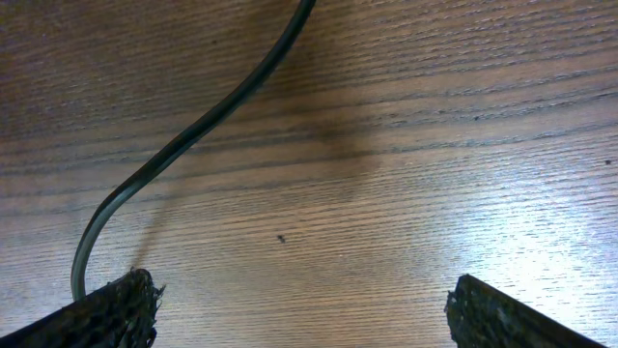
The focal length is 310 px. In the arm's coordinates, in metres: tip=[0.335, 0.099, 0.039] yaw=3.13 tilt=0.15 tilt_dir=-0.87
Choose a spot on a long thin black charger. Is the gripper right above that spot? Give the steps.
Long thin black charger: at (198, 130)
Where the gripper would land: (317, 217)
Gap right in the picture ≈ -0.048 m
Gap up in the picture ≈ 0.040 m
Picture right, in the arm's axes = (cos(yaw), sin(yaw)) = (cos(3.13), sin(3.13)) = (-1.000, 0.012)
Picture up, in the arm's axes = (-sin(yaw), cos(yaw)) = (-0.012, -1.000)
Move = gap right · picture right + gap up · picture up = -0.048 · (-1.000, 0.012) + 0.040 · (-0.012, -1.000) = (0.048, -0.041) m
Target = tip + move = (0.335, 0.099) + (0.048, -0.041) = (0.383, 0.058) m
Length of the move = √(0.048² + (-0.041)²) = 0.063 m
Lined up (within 0.02 m)? 0.063 ≥ 0.02, so no
